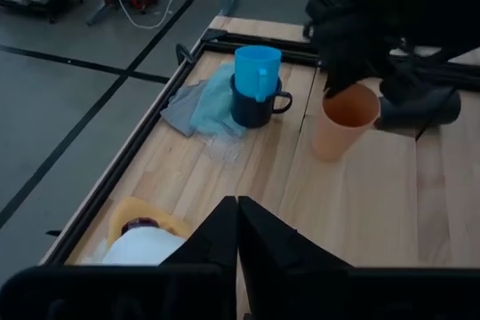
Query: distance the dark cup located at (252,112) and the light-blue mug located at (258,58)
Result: Close to 10.3 cm.
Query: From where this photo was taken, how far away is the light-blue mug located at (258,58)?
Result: It's 54.4 cm away.
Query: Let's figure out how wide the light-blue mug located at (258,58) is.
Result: Around 7.9 cm, I'd say.
